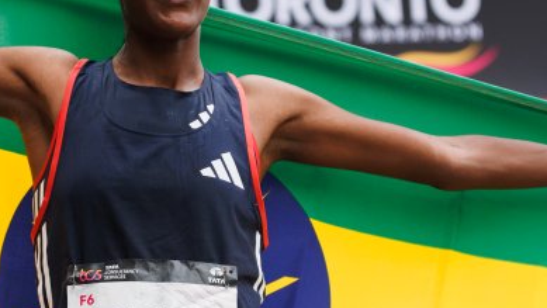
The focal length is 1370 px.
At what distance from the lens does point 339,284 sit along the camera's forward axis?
12.7 feet

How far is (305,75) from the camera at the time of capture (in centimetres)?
385

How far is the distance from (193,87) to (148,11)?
0.21 m

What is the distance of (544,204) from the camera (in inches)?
156

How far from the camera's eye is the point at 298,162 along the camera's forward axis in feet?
11.4

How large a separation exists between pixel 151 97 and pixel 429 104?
118cm

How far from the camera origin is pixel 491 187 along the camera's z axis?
3641 millimetres

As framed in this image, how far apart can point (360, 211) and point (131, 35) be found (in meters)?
1.05

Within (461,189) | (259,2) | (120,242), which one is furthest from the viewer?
(259,2)

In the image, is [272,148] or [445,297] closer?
[272,148]

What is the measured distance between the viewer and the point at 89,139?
290cm

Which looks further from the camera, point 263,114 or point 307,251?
point 307,251

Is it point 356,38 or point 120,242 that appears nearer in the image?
point 120,242

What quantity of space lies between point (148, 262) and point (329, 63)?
3.88 ft

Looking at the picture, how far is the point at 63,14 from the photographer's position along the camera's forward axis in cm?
366

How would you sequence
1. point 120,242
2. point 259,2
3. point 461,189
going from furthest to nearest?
1. point 259,2
2. point 461,189
3. point 120,242

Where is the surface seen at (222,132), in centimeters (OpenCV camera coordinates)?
(-11, -5, 301)

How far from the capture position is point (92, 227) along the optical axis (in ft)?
9.40

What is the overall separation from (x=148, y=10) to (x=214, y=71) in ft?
2.68

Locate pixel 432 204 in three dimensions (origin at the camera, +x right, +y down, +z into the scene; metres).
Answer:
(0.45, 0.14, 3.89)

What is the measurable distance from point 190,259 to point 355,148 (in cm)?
64

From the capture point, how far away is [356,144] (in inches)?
132

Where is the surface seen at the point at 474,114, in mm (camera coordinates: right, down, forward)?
(573, -113, 3946)
